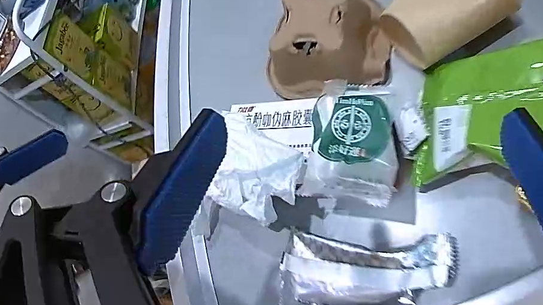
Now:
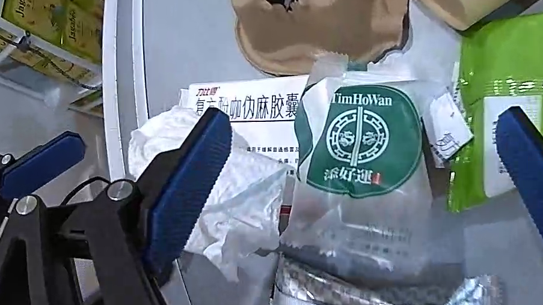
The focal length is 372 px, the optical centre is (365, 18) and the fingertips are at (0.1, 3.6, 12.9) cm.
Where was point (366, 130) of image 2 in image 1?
[356, 120]
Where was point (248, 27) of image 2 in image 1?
[278, 67]
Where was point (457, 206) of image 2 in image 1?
[418, 182]
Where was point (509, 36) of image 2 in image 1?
[455, 70]
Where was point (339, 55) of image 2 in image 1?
[341, 81]
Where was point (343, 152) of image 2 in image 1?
[341, 133]
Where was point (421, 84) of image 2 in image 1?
[394, 97]
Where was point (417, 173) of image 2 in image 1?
[387, 147]
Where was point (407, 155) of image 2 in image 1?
[380, 135]
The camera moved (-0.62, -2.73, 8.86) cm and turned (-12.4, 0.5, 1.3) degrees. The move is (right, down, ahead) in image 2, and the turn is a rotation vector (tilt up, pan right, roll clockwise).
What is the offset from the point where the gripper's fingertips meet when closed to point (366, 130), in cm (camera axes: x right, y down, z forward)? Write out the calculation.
Match in image 1: (356, 120)
Lens distortion: small
With the camera's turn undone = (356, 120) rotated by (12.4, -0.5, -1.3) degrees = (354, 37)
Shift in y = 37 - 130 = -93 px
Pixels from centre = 37 - 18 = 19 px
Depth = (focal length * move down - pixels from centre * move ahead) / shift = (372 * (-2.73) - 19 * 8.86) / (-93) = (-1015.56 - 168.34) / (-93) = -1183.9 / (-93) = 12.7 cm
Right of the camera = (x - centre x) * depth / focal length = (366 - 365) * 12.7 / 372 = 0.0 cm
Down from the camera = (y - centre y) * depth / focal length = (130 - 18) * 12.7 / 372 = 3.8 cm
Offset = (right, down, depth) - fingertips = (0.0, 3.8, 12.7) - (0.1, 3.6, 12.9) = (-0.1, 0.2, -0.2) cm
Between the fingers? yes
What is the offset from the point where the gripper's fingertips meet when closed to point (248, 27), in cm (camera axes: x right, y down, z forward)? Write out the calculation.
Match in image 1: (278, 67)
Lens distortion: small
With the camera's turn undone = (278, 67) rotated by (12.4, -0.5, -1.3) degrees = (275, -12)
Shift in y = -12 - 27 = -39 px
Pixels from centre = -12 - 18 = -30 px
Depth = (focal length * move down - pixels from centre * move ahead) / shift = (372 * (-2.73) - (-30) * 8.86) / (-39) = (-1015.56 - (-265.8)) / (-39) = -749.76 / (-39) = 19.2 cm
Right of the camera ≈ -6.3 cm
Down from the camera ≈ 0.5 cm
Offset = (right, down, depth) - fingertips = (-6.3, 0.5, 19.2) - (0.1, 3.6, 12.9) = (-6.4, -3.1, 6.3) cm
Between the fingers? no
